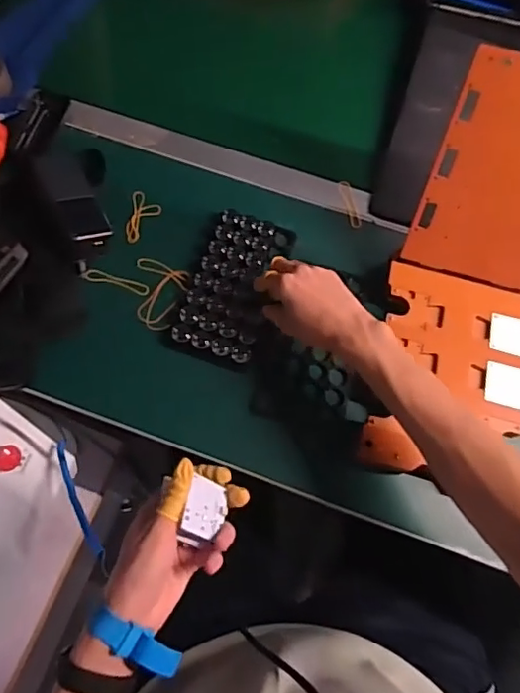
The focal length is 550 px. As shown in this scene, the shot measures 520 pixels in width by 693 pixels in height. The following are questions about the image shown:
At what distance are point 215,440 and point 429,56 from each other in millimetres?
607

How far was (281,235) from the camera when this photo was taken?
0.680m

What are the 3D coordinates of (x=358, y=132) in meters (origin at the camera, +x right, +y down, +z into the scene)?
(0.139, -0.306, 0.768)

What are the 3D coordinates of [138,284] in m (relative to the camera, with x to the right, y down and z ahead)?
(-0.146, -0.075, 0.650)

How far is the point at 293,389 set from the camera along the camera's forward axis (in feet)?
2.043

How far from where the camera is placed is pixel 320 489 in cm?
59.3

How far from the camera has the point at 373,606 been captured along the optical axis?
67.6 cm

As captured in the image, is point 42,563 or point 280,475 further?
point 42,563

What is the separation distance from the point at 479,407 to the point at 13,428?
52.0cm

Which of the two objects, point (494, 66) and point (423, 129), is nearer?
point (494, 66)

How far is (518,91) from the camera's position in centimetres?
53.1

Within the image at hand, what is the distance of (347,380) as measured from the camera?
25.12 inches

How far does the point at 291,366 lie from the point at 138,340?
176mm

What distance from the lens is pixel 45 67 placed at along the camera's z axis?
735 millimetres

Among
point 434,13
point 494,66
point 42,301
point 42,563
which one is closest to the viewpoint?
point 494,66

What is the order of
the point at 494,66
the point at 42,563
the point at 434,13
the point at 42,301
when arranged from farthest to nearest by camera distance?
the point at 434,13 > the point at 42,563 > the point at 42,301 > the point at 494,66

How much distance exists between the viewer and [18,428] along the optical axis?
64.9cm

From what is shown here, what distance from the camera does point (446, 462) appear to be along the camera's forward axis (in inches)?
19.06

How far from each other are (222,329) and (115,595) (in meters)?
0.289

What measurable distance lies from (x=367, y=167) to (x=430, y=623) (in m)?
0.559

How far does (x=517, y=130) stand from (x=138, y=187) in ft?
1.427

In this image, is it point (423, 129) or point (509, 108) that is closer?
point (509, 108)

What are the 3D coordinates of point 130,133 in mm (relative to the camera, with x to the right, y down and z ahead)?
(-173, -285, 707)
